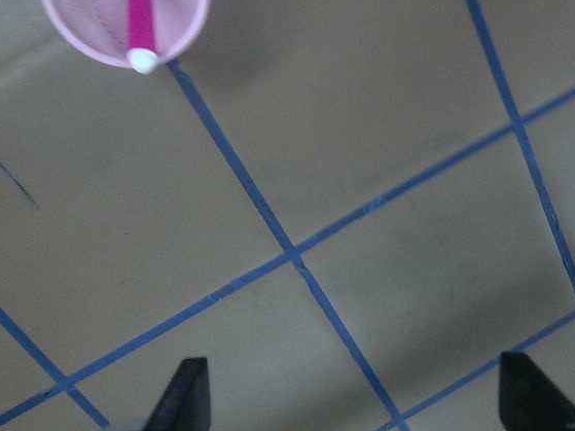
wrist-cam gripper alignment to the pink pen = 11 centimetres left, 12 centimetres up
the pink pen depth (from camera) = 26 centimetres
